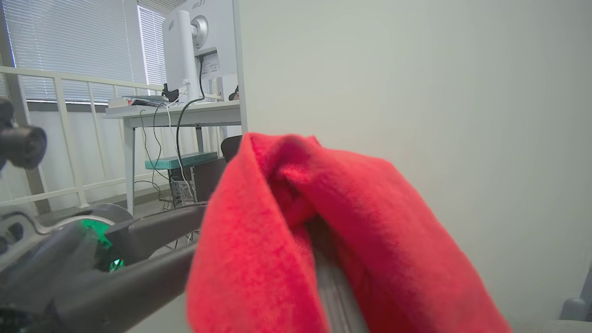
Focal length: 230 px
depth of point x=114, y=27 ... 82.2 inches
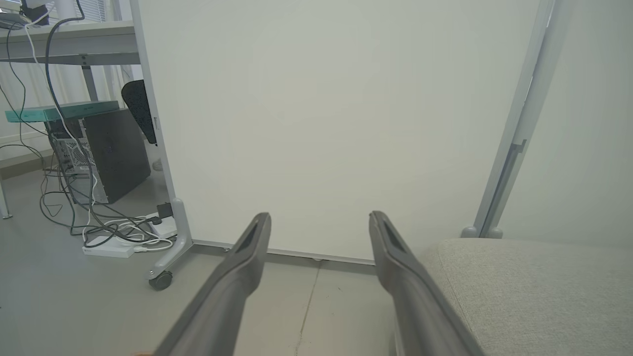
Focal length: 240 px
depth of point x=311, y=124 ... 26.5 inches
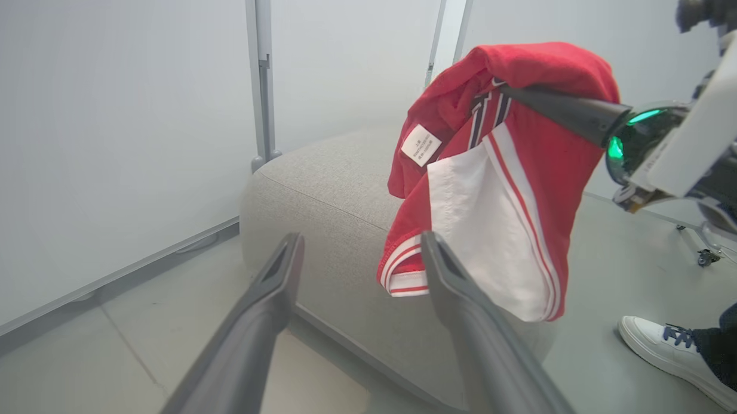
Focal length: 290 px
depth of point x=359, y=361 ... 22.8 inches
